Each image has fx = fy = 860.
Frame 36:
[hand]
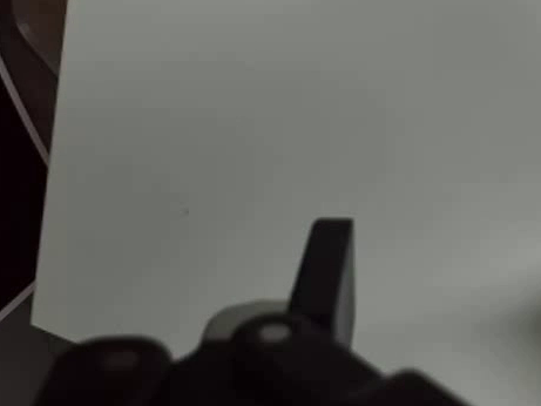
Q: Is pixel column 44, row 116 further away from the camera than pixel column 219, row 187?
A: Yes
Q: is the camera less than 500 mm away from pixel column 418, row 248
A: No
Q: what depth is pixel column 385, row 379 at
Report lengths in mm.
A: ~98 mm
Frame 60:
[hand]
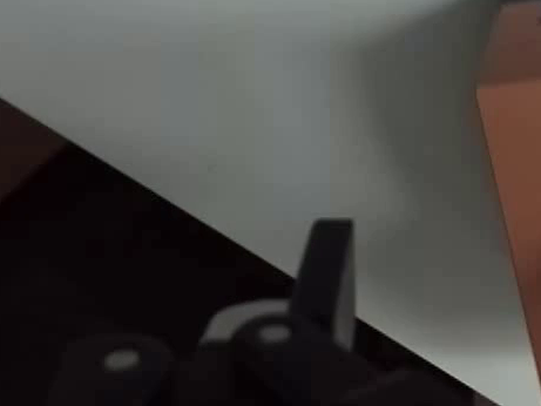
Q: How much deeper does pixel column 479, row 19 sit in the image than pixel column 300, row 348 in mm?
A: ~338 mm
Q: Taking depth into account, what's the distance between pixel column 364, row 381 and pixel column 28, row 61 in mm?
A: ~513 mm
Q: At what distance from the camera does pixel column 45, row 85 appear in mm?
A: ~583 mm
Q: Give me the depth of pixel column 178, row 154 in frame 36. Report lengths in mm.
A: ~630 mm
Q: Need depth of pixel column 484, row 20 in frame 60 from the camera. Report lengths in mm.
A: ~451 mm
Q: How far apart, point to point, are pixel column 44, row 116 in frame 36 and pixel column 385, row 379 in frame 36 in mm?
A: ~1652 mm
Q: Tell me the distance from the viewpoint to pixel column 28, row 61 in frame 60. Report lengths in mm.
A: ~575 mm
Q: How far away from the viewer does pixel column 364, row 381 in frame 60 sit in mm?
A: ~100 mm
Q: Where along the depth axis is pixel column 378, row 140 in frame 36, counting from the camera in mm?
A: ~563 mm
